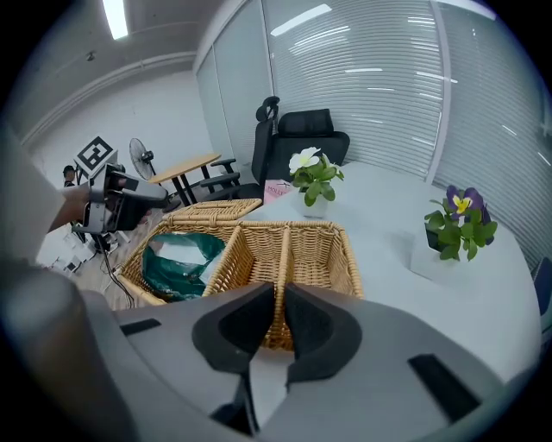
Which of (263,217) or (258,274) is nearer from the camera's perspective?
(258,274)

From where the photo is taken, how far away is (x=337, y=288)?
0.141 metres

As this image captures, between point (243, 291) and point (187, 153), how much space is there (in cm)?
312.8

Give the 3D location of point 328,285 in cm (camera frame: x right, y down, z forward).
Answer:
(7.1, 9.5, 16.9)

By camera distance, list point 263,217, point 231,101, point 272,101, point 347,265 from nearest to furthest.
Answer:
point 347,265
point 263,217
point 272,101
point 231,101

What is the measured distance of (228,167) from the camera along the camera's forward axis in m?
1.160

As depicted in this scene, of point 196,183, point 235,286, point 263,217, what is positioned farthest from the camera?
point 196,183

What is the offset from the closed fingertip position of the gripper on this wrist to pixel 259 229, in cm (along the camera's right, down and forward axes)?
(-1.9, -4.0, 6.3)

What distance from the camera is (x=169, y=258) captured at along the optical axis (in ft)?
0.510

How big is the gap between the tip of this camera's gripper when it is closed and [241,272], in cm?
7.2

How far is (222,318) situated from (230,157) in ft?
7.457

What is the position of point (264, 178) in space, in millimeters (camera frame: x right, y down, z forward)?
(-103, -291, 900)

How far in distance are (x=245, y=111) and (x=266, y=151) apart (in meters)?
0.847

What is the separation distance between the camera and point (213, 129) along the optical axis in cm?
196.8

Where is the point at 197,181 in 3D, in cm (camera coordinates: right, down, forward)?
(-187.7, -85.9, 265.0)

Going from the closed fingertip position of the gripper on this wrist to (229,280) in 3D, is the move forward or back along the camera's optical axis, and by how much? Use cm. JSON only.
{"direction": "forward", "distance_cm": 2.7}

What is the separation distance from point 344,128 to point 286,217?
68.0 centimetres

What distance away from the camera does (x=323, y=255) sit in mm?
181

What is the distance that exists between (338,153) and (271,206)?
537 mm

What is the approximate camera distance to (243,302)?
7.2 cm

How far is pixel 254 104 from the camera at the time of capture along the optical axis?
0.998m

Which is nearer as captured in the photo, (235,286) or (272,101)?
(235,286)

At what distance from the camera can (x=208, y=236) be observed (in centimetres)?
17.7

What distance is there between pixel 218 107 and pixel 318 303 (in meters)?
2.392

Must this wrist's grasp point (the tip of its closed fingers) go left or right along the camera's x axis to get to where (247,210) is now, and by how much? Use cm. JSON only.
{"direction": "left", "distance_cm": 4.3}

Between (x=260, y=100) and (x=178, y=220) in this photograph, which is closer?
(x=178, y=220)

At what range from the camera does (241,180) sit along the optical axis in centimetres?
197.5
